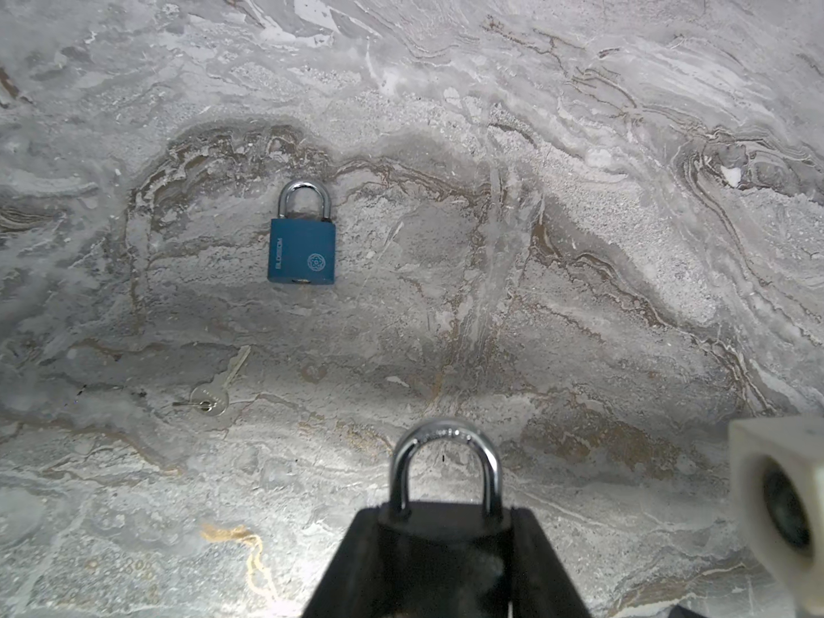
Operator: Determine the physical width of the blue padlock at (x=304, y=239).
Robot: 3.6 cm
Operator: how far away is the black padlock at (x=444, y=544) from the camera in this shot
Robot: 7.7 cm
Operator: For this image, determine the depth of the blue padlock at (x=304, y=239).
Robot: 22.7 cm
